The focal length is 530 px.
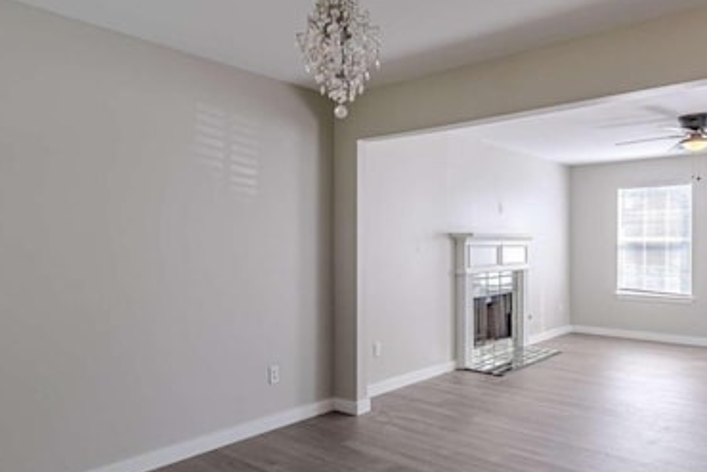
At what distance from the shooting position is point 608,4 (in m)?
2.73

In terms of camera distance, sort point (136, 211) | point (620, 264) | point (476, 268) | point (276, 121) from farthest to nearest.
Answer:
point (620, 264) > point (476, 268) > point (276, 121) > point (136, 211)

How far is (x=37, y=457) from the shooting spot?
9.51ft

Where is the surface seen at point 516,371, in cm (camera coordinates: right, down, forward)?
(176, 145, 564)

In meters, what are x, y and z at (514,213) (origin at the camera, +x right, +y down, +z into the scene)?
(2.13, -0.30, 6.95)

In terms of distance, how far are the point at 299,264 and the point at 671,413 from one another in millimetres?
3214

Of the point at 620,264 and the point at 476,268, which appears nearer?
the point at 476,268

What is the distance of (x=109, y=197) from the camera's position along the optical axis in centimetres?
319

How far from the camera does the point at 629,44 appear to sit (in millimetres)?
2940

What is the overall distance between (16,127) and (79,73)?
0.47 metres

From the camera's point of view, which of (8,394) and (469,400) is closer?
(8,394)

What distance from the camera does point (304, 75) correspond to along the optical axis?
3.97 m

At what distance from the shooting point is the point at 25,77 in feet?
9.48

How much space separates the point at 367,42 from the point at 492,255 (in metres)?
4.65

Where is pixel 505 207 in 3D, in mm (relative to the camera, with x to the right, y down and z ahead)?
(1943, -361, 6745)

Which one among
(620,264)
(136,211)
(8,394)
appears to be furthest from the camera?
(620,264)

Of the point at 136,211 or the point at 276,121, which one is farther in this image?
the point at 276,121

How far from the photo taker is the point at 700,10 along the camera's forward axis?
2705 mm

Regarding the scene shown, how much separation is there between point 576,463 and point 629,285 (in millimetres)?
5167

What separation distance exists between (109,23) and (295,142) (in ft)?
4.99

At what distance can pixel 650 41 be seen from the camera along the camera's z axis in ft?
9.41

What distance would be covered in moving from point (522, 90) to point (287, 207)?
191 cm

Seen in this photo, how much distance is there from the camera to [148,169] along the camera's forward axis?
3358 millimetres
